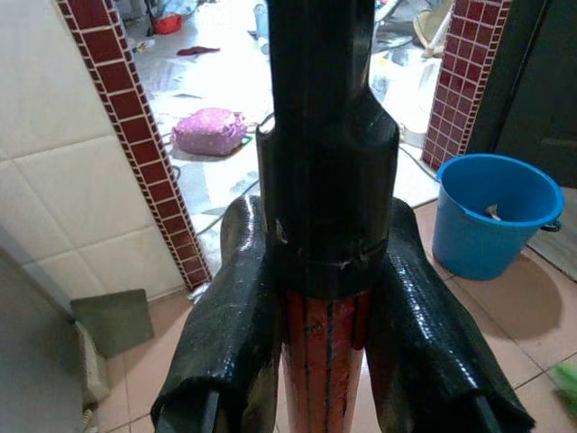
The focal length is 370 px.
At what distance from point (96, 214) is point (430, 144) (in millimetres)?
1061

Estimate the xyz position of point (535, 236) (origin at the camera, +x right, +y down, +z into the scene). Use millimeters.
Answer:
(710, 65, 1059)

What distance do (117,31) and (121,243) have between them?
46.8cm

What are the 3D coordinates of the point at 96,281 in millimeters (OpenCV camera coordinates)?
(-481, 167, 912)

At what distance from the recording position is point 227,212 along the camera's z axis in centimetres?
9.9

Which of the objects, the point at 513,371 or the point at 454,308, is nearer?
the point at 454,308

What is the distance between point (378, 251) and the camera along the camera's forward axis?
6.3 centimetres

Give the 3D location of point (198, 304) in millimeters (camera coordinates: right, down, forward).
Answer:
(-16, 16, 66)

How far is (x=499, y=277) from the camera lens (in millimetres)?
978

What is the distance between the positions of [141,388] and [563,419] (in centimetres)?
90.5

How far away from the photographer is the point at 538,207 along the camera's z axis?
90.6cm

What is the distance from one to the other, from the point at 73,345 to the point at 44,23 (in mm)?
654

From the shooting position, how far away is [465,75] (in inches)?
41.91

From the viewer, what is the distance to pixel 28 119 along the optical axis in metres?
0.63

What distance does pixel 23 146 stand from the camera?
2.162ft

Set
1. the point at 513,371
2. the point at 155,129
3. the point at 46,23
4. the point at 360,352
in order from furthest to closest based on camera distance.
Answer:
the point at 513,371 → the point at 155,129 → the point at 46,23 → the point at 360,352

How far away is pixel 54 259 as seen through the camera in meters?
0.83

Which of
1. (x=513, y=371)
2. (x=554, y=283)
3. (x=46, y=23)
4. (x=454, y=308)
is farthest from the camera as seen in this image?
(x=554, y=283)

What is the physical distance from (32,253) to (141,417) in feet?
1.42

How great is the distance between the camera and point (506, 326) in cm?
88.4

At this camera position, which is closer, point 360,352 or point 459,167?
point 360,352

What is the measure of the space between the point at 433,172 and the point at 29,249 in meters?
1.20

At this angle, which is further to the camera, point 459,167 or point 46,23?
point 459,167
